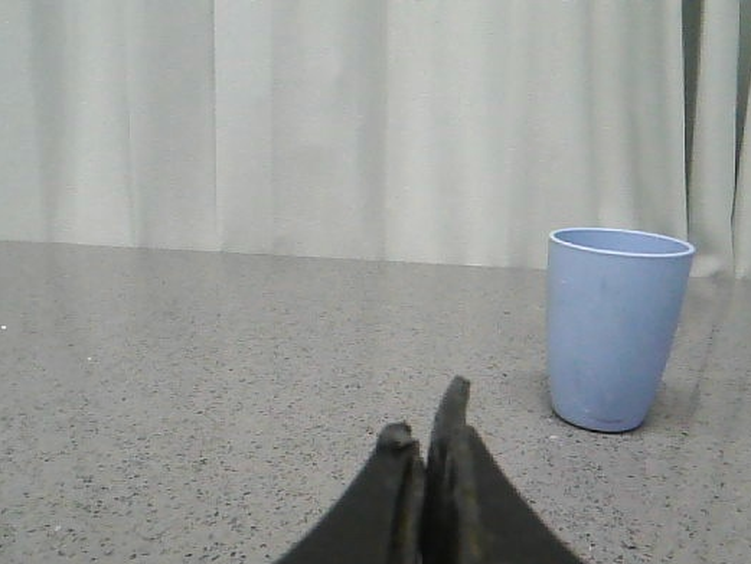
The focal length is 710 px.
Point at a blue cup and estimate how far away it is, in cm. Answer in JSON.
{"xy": [616, 282], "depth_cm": 36.3}
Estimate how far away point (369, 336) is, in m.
0.55
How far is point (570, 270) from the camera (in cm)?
37.7
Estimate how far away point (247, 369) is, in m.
0.46
